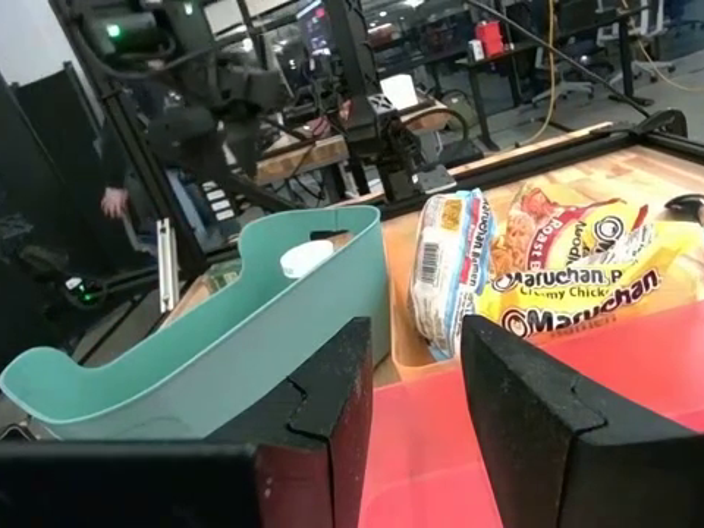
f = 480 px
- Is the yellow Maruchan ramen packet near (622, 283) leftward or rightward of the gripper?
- right
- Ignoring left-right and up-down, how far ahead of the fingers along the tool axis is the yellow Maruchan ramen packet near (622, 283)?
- ~14.6 cm
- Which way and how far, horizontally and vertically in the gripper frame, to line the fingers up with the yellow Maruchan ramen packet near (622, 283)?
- right 12.2 cm, down 4.6 cm
